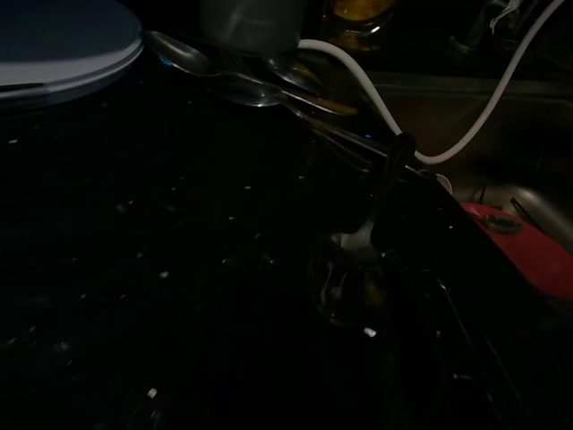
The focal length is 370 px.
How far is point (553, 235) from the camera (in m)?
0.607
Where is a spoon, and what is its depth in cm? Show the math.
Position in the image: (287, 67)
Endpoints: (270, 57), (322, 89)
Apparent span = √((322 − 270)² + (89 − 57)²) = 61 px
Real span ≈ 5.5 cm
Distance = focal length × real span ÷ apparent span = 370 × 5.5 ÷ 61 = 33.4 cm
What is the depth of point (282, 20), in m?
0.327
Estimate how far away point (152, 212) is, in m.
0.194
